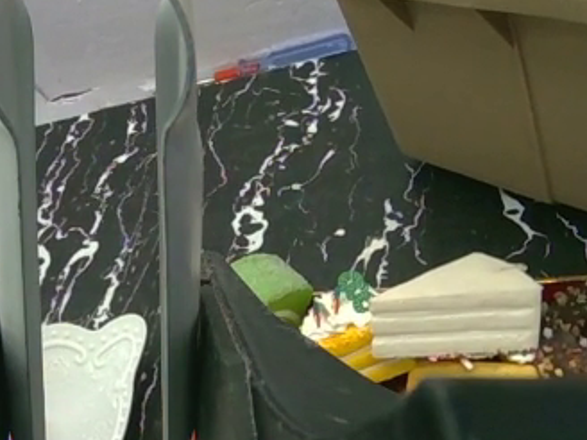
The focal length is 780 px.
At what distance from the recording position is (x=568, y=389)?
3.8cm

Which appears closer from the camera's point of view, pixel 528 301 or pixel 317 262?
pixel 528 301

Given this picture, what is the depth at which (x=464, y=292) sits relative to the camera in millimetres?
364

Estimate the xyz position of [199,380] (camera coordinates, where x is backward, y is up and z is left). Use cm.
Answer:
(-11.4, -2.3, 1.4)

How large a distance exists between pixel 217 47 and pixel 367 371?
1.221 ft

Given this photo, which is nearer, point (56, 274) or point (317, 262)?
point (317, 262)

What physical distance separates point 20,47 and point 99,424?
376mm

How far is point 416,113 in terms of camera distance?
45.9cm

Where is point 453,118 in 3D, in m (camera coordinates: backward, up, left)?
(-0.439, 0.055, -0.084)

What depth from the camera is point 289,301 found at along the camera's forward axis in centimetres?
40.0

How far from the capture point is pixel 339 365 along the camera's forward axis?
9.2 cm

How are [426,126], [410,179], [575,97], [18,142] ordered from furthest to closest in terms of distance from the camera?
[410,179], [426,126], [575,97], [18,142]

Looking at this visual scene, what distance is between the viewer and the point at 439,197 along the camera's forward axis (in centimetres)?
48.5

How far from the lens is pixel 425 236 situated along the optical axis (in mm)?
467

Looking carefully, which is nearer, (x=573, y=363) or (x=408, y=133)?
(x=573, y=363)

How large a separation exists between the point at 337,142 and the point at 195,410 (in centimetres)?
44.2

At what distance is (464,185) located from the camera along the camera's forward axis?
48.6 cm

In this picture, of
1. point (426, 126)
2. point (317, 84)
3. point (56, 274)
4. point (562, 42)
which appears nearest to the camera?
point (562, 42)

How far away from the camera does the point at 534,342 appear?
0.364 metres

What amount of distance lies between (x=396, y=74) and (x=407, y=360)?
6.23 inches

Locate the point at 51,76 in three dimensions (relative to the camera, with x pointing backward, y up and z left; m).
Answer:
(-0.708, 0.137, 0.231)

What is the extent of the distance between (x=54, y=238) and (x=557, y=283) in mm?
355

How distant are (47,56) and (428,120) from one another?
395 millimetres
